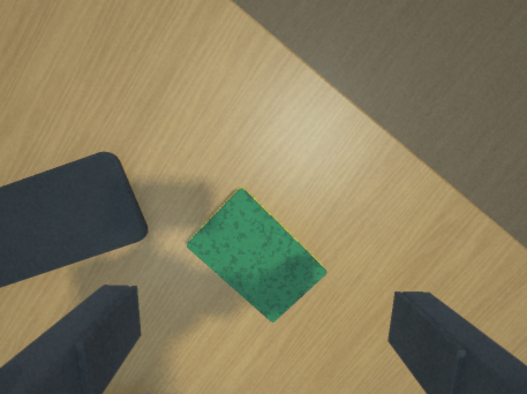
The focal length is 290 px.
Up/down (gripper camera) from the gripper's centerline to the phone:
up
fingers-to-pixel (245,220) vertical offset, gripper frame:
up: 0.019m
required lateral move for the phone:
left
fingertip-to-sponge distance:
0.101m
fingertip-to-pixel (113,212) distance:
0.167m
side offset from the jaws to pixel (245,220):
left: 0.012m
